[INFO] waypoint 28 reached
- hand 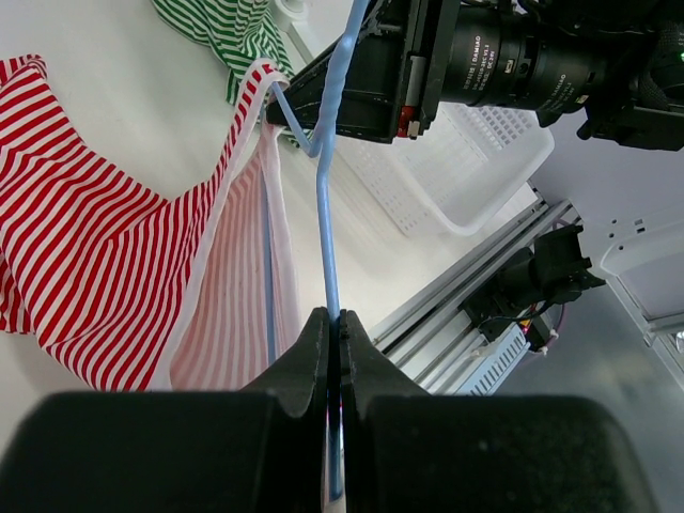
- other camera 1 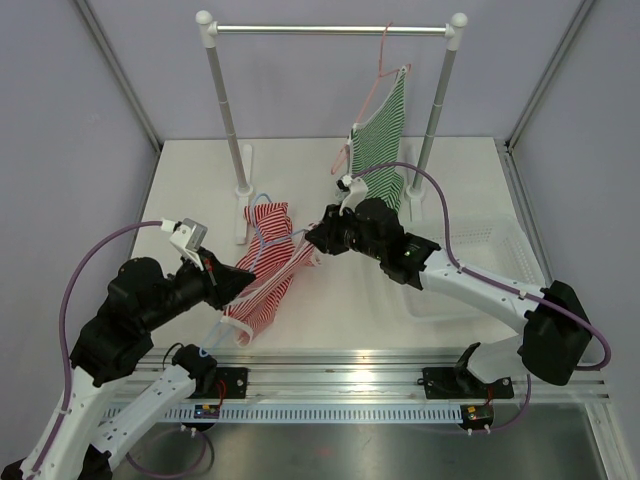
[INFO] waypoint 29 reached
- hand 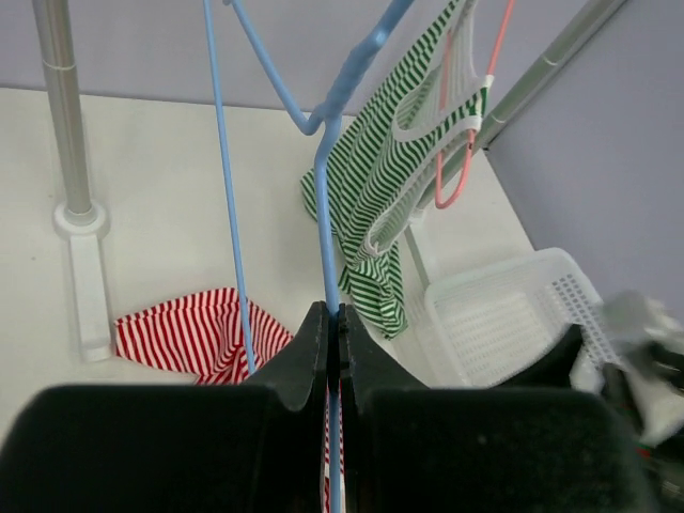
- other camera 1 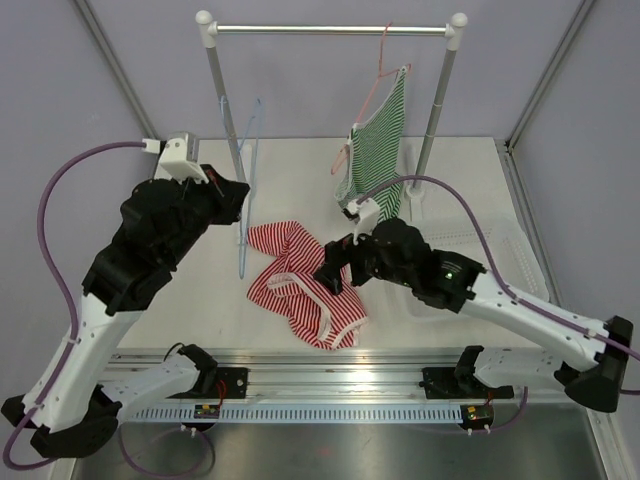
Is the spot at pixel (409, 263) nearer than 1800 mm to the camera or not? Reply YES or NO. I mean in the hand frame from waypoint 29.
YES
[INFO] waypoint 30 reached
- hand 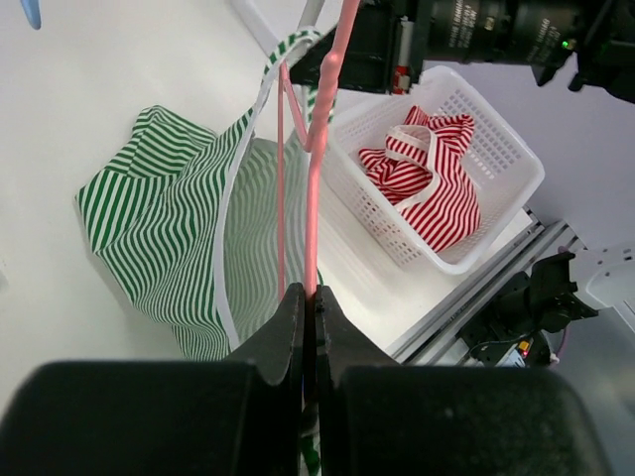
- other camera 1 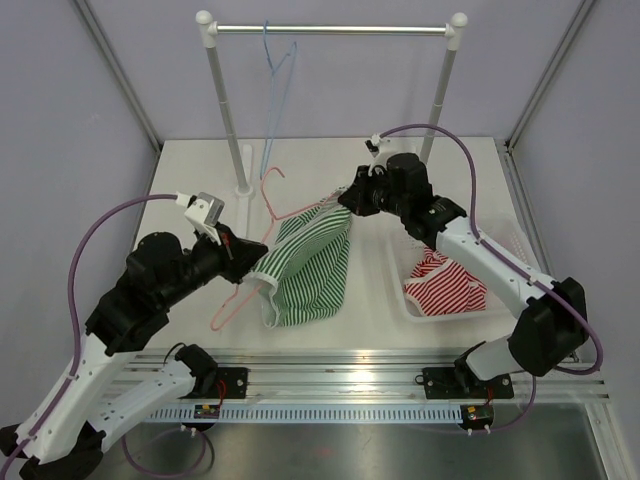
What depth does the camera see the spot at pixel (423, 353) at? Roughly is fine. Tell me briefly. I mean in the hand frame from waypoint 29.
The camera is separated from the spot at pixel (423, 353) by 638 mm.
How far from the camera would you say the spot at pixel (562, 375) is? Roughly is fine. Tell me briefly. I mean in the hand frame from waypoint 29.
The spot at pixel (562, 375) appears at a camera distance of 303 mm.
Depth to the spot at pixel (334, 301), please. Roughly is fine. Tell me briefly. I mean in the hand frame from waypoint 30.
The spot at pixel (334, 301) lies at roughly 119 mm from the camera.
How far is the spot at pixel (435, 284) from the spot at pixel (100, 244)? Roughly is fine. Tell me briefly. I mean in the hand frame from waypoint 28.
From the spot at pixel (435, 284) to the spot at pixel (100, 244) it is 411 mm.
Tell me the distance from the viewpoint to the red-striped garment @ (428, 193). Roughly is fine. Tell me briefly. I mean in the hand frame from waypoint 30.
The range from the camera to the red-striped garment @ (428, 193) is 528 mm.
